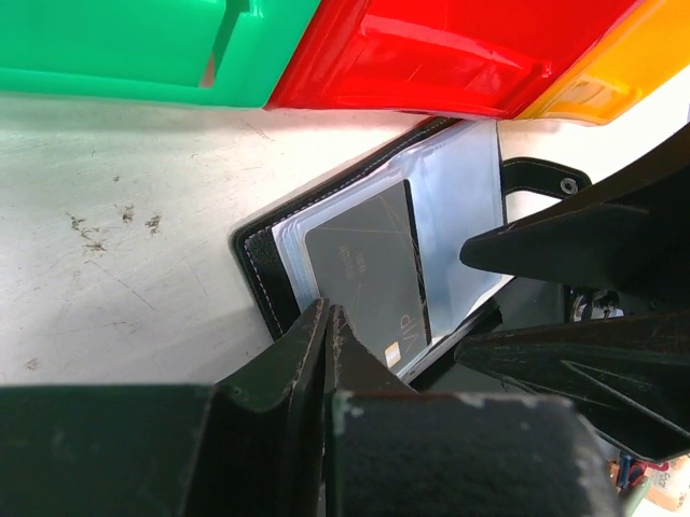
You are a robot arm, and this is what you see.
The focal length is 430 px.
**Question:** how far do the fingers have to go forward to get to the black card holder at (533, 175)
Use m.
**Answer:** ~0.103 metres.

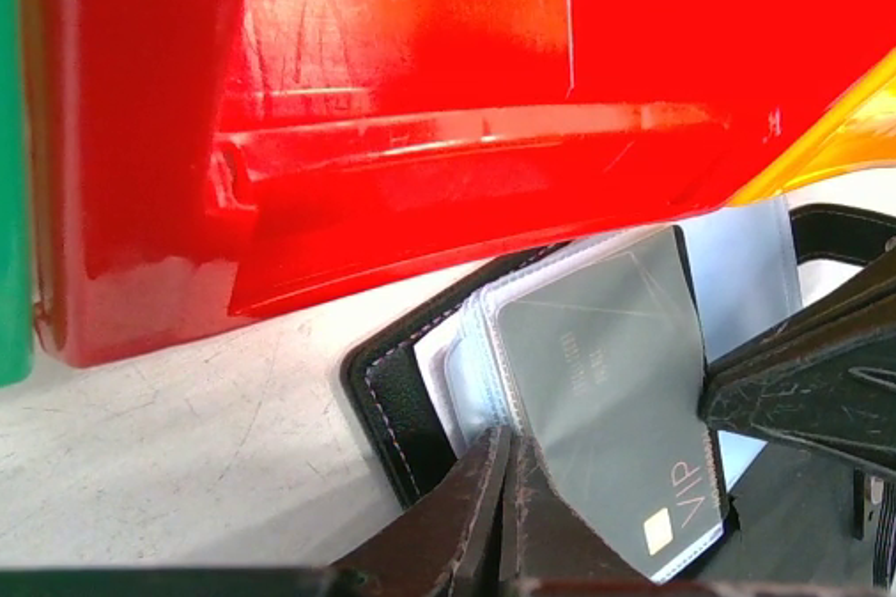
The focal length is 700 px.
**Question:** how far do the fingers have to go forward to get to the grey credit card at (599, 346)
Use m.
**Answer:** ~0.027 metres.

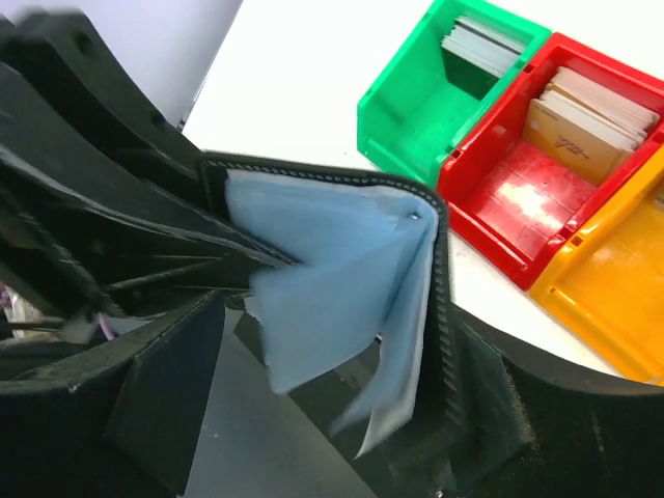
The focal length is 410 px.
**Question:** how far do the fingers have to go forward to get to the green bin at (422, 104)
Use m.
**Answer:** ~0.346 metres.

